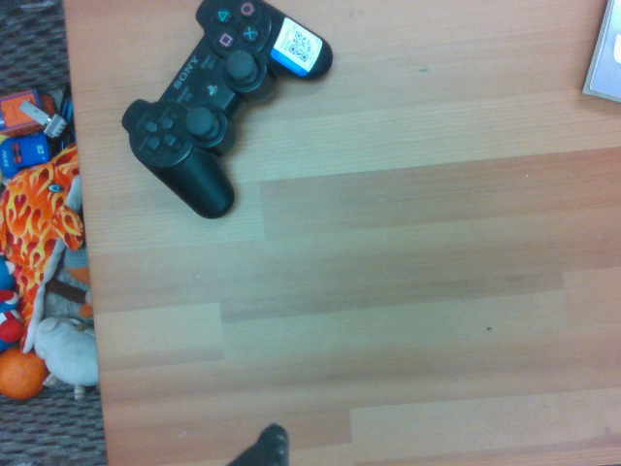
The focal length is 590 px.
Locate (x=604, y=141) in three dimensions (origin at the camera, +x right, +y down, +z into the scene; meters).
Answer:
(0.213, -0.063, 0.433)

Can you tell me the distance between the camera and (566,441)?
16.88 inches

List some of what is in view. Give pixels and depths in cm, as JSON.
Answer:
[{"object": "gamepad", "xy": [219, 96], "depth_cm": 41.0}]

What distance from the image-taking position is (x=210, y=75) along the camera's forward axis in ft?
1.351

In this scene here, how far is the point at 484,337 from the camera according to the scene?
432 mm

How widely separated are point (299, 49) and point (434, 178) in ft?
0.441

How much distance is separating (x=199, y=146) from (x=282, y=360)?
0.547 ft

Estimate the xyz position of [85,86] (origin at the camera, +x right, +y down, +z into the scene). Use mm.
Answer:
(-170, -106, 448)

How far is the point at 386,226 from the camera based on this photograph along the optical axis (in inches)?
17.12

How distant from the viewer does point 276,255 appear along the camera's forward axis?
0.436m

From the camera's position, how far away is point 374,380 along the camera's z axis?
43.2cm

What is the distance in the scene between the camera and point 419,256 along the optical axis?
0.434 metres

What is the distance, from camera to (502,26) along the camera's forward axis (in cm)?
43.7

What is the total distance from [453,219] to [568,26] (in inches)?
6.50

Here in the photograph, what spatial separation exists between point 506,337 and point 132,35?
35.6 centimetres
